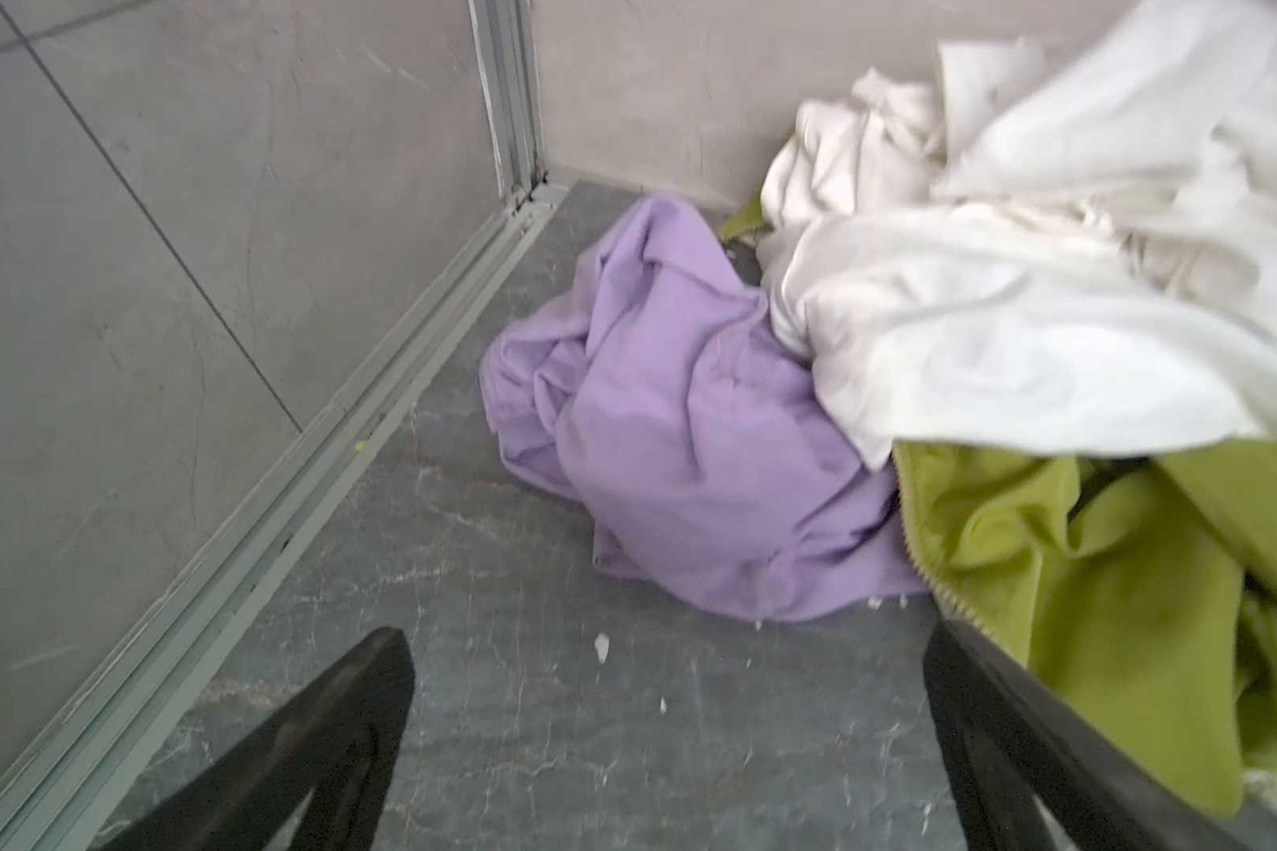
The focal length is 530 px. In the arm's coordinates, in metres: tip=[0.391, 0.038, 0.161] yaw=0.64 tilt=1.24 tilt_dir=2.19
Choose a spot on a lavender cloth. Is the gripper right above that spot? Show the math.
Lavender cloth: pixel (652, 412)
Spot straight below the gripper: (642, 804)
Error right in the picture: about 0.001 m
Error up in the picture: about 0.130 m
Picture right, in the arm's axes = (cos(yaw), sin(yaw)) = (cos(0.64), sin(0.64)) = (0.802, 0.597)
Picture up, in the arm's axes = (-sin(yaw), cos(yaw)) = (-0.597, 0.802)
Move = error right * picture right + error up * picture up = 0.001 * (0.802, 0.597) + 0.130 * (-0.597, 0.802) = (-0.077, 0.105) m
Target = tip + move = (0.391, 0.038) + (-0.077, 0.105) = (0.314, 0.143) m
Distance to move = sqrt((-0.077)^2 + 0.105^2) = 0.130 m
Lined up (within 0.02 m)? 0.130 >= 0.02, so no
